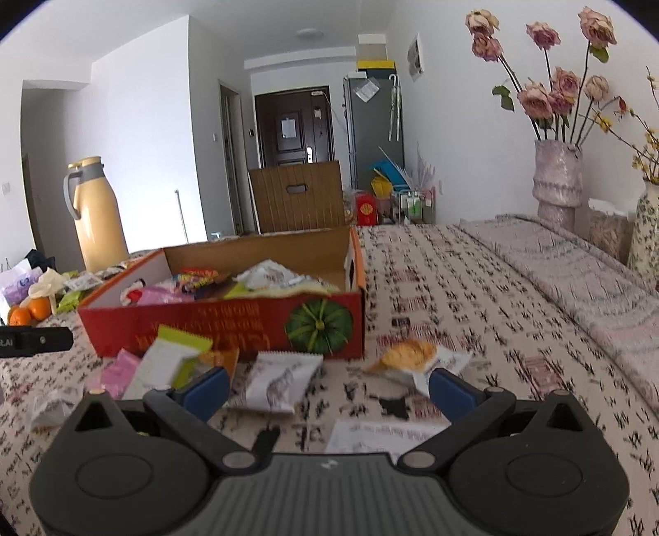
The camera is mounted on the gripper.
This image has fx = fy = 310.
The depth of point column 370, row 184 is 10ft.
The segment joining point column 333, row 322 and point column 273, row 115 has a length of 16ft.
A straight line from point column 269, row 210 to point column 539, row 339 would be 4ft long.
